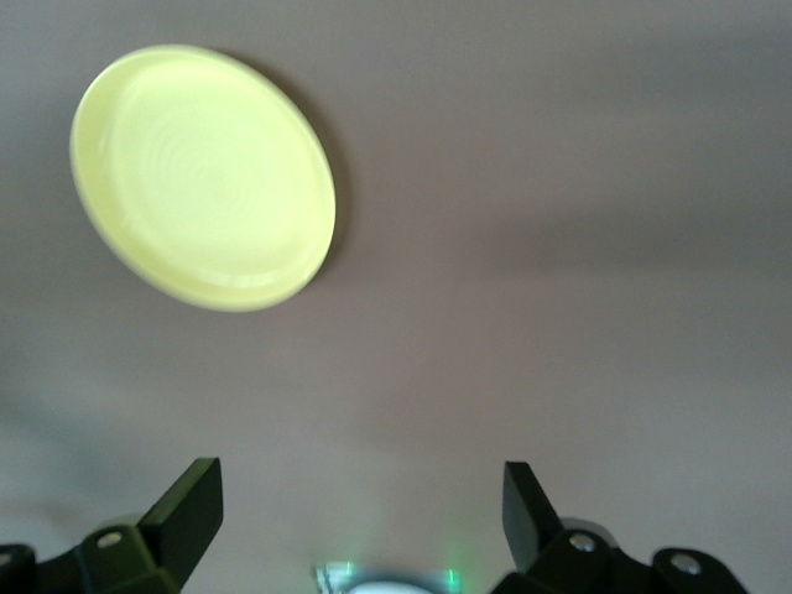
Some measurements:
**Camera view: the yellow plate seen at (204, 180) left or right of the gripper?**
Left

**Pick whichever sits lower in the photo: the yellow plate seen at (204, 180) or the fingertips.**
The fingertips

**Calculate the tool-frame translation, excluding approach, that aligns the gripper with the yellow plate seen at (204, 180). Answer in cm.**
Left 12.7cm / up 12.4cm

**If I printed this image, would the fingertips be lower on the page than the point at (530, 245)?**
Yes

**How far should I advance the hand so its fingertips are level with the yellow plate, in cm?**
19.7cm

